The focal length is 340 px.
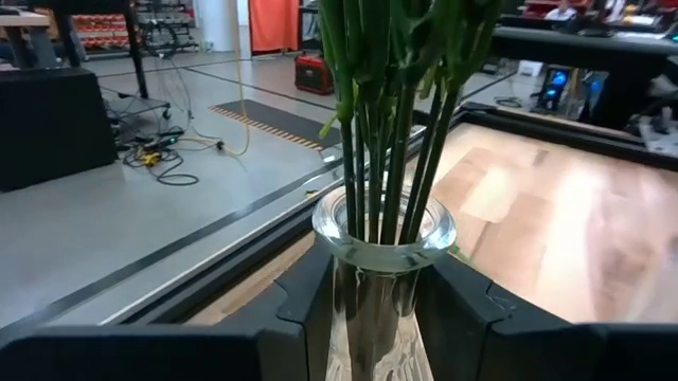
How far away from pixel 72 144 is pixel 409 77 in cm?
239.7

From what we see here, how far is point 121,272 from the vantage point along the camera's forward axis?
1.283 meters

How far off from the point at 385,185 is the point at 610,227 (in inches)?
13.34

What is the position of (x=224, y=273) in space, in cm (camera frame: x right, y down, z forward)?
(-8.0, 5.4, 23.2)

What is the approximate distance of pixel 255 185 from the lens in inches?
74.01

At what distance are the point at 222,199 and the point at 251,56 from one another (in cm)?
316.8

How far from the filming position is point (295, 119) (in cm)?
269.6

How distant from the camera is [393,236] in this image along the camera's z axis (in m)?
0.086

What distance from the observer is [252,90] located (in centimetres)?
324.3

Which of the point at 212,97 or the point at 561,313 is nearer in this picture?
the point at 561,313

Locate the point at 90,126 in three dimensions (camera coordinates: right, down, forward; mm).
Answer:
(-1439, -386, 1941)

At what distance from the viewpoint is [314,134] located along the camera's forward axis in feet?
8.123

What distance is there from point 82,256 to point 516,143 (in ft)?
5.215

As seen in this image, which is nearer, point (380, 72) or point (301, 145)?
point (380, 72)

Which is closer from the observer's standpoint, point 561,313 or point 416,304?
point 416,304

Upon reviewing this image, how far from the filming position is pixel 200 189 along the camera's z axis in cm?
180.6

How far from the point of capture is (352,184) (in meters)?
0.082
